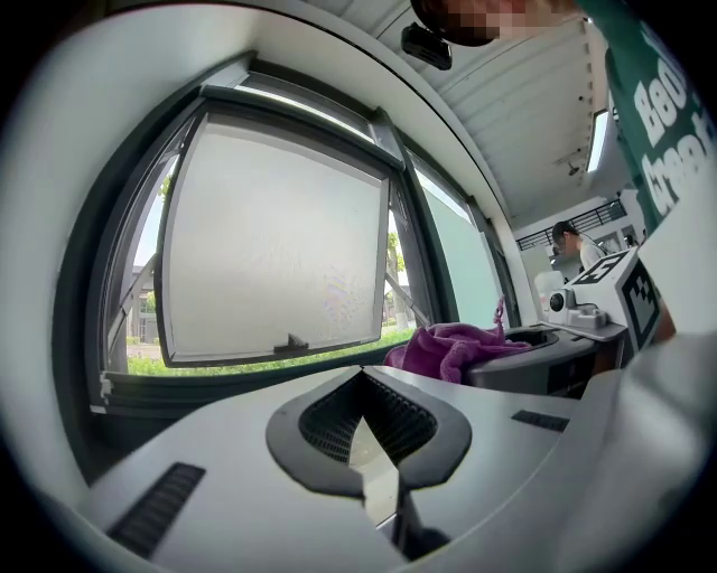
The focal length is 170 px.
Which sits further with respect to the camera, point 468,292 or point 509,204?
point 509,204

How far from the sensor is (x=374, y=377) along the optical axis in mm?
88

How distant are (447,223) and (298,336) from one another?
115.7 centimetres

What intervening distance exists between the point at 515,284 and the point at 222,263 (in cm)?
325.4

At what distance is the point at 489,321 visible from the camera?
1.18m

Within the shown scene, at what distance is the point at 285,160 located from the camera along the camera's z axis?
0.49 m

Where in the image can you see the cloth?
[448, 347]

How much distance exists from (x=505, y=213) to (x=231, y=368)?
160.92 inches

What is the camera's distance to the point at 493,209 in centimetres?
214.9

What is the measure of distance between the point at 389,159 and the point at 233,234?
66.9 cm

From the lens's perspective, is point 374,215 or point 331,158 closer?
point 331,158

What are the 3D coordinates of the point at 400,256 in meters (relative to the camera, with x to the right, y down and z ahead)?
(0.173, -0.121, 0.707)

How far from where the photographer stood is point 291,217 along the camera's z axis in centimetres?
52.1

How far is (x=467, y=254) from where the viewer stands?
1191 millimetres

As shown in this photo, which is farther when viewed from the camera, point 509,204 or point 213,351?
point 509,204

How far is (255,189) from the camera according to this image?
445 millimetres

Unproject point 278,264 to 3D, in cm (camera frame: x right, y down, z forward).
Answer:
(-25.7, -6.4, 50.0)

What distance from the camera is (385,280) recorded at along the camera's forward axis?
0.74m
